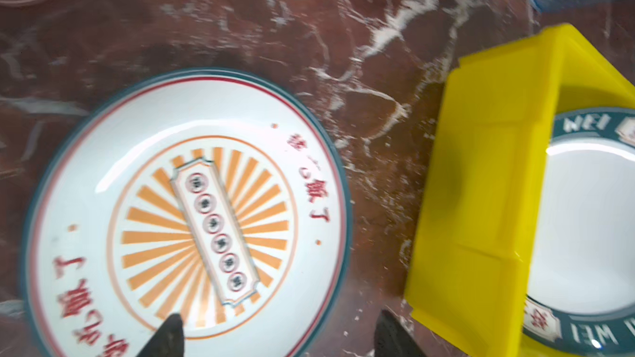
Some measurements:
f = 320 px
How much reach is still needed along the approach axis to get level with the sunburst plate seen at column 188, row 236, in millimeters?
The sunburst plate seen at column 188, row 236: 100 mm.

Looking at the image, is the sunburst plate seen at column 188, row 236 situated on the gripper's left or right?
Left, that's it.

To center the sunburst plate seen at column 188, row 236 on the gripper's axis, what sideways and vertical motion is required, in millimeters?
The gripper should go 57 mm left and 55 mm down.

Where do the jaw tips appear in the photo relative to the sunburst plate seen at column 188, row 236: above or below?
The jaw tips appear below the sunburst plate seen at column 188, row 236 in the photo.

